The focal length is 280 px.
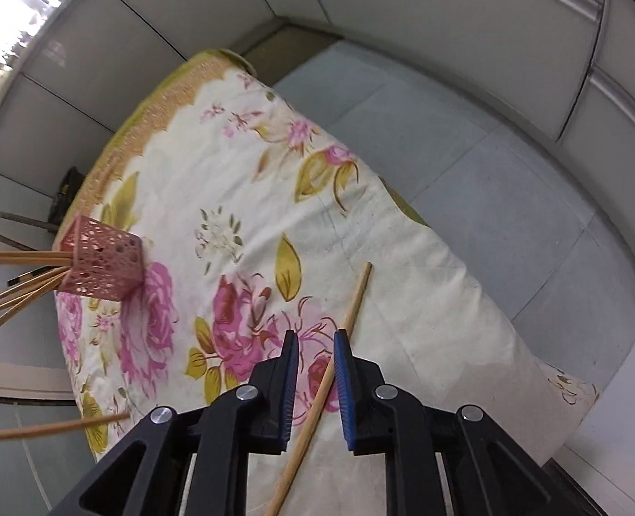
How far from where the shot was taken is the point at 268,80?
0.808 metres

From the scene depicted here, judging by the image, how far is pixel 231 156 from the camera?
0.286 meters

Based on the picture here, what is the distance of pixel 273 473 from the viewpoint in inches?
6.96

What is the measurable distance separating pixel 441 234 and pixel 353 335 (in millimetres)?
381

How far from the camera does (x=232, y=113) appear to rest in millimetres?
310

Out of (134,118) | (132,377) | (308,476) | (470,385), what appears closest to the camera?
(470,385)

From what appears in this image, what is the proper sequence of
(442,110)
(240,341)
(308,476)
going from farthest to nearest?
(442,110), (240,341), (308,476)

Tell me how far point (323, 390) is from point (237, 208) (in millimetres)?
181

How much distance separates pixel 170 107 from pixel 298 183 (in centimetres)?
34.4

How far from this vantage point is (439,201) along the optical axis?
0.505 meters

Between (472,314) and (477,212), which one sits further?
(477,212)

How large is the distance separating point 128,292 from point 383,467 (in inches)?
13.41

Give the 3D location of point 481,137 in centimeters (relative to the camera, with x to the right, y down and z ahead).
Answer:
(36.3, -27.1, 50.2)

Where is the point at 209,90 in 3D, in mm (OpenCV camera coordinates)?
(-165, -260, 351)

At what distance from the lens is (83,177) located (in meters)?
0.790

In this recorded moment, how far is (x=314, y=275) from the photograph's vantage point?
21.0 cm

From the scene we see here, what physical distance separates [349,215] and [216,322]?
148 mm

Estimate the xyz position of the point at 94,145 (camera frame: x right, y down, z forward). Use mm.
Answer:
(-899, -472, 792)

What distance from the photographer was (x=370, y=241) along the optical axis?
0.200 meters

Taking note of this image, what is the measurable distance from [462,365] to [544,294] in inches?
15.79

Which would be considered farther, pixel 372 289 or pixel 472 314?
pixel 372 289

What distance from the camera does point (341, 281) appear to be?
200 mm

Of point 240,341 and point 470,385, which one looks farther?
point 240,341
